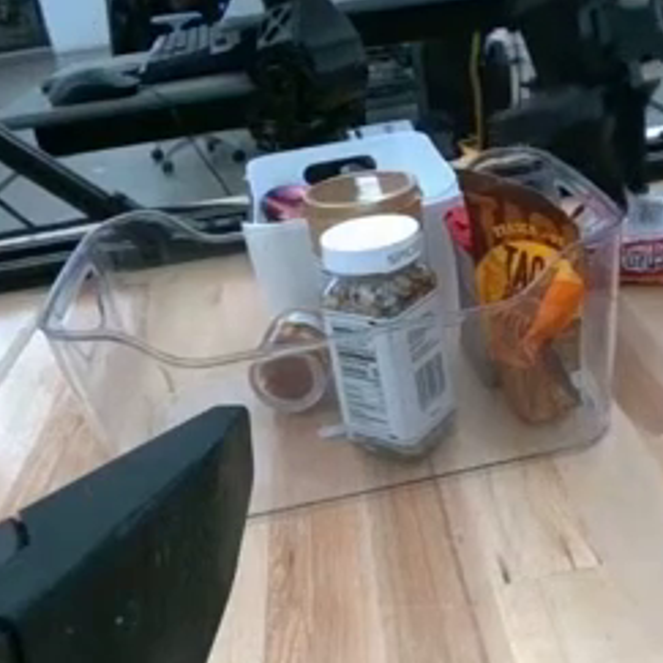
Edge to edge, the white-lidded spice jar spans 5 cm.
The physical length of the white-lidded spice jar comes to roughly 11 cm.
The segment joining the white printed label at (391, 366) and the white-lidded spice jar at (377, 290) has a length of 3 cm.
